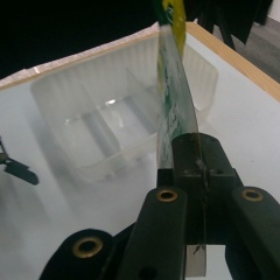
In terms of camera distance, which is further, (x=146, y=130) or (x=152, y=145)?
(x=146, y=130)

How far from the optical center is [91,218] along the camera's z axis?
1.091 feet

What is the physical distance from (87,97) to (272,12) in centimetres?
174.5

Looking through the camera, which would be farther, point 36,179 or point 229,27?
point 229,27

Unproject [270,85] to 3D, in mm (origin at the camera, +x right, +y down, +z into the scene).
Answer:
(260, -109, 480)

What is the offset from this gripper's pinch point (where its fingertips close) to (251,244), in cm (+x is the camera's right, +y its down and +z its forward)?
(0.2, 1.7, -5.6)

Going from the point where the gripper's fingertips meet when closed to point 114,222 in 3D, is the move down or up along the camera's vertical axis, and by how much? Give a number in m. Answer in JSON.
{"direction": "down", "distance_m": 0.098}

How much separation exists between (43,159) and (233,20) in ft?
4.368

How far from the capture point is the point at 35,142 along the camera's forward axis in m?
0.413

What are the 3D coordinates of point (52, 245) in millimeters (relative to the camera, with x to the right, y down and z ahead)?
(-103, 127, 317)

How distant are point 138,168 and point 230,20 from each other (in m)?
1.307

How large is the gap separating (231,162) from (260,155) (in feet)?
0.159

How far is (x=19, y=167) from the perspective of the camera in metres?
0.307

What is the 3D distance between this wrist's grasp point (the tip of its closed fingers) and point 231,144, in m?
0.297

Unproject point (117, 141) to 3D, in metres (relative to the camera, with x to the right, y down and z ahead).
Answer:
(-0.032, 0.003, 0.383)

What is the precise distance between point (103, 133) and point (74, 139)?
0.045 meters

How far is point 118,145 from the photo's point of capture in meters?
0.381

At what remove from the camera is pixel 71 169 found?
37.8cm

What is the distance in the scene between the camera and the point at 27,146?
41.0cm

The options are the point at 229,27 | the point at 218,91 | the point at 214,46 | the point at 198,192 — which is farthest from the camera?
the point at 229,27

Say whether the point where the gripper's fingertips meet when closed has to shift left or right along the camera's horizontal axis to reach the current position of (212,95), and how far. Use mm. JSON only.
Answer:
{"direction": "right", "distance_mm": 87}

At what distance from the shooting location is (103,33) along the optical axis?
141.9 cm

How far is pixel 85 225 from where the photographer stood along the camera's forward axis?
32.8cm

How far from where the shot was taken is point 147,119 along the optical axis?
0.425m

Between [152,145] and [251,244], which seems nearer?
[251,244]

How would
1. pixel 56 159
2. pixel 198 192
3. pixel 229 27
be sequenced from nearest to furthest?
pixel 198 192 → pixel 56 159 → pixel 229 27

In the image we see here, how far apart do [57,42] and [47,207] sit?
1.166 m
